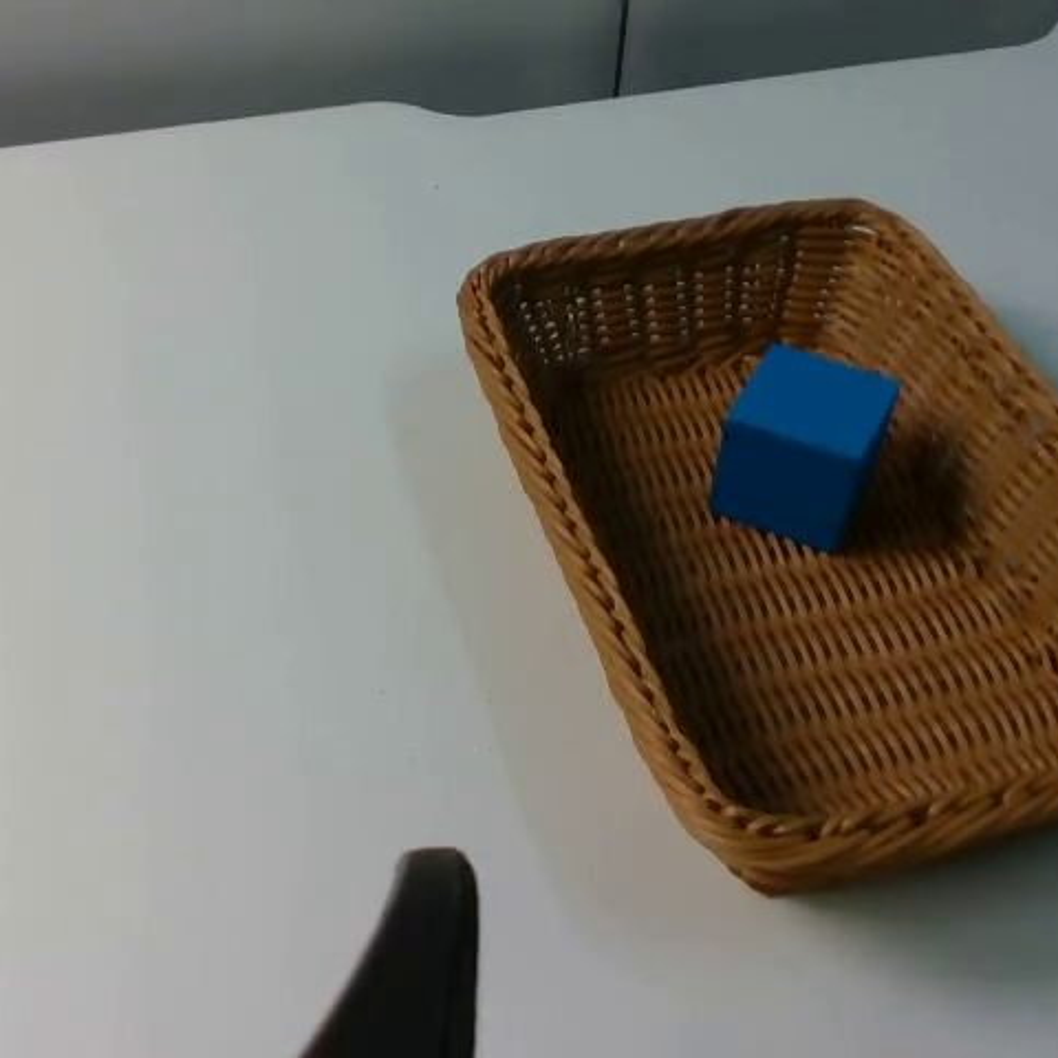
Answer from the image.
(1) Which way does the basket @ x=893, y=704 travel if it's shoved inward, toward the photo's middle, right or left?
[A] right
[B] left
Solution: [B]
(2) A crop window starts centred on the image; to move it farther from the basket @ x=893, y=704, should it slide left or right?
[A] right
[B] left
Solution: [B]
